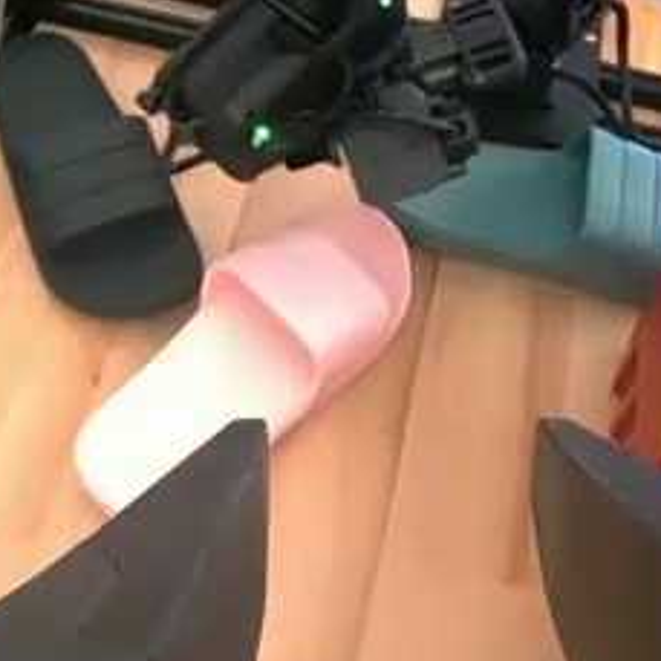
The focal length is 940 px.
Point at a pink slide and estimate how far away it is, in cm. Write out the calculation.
Position in the image: (304, 307)
Opposite edges: (199, 308), (293, 422)
Span in pixels = √((293 - 199)² + (422 - 308)²) = 148 px
Physical span ≈ 9.0 cm
Depth = focal length × physical span / span in pixels = 940 × 9.0 / 148 = 57.2 cm
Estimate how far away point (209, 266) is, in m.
0.619
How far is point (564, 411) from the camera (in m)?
0.583
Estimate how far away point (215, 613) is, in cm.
7.4
